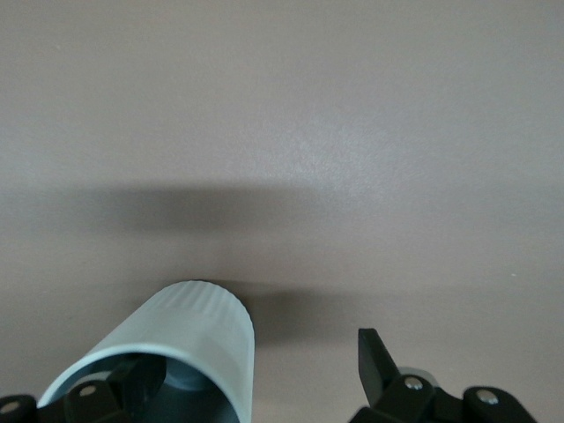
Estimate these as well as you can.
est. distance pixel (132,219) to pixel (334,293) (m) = 0.128
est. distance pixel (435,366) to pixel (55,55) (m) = 0.294
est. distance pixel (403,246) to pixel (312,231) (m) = 0.057
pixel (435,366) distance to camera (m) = 0.215
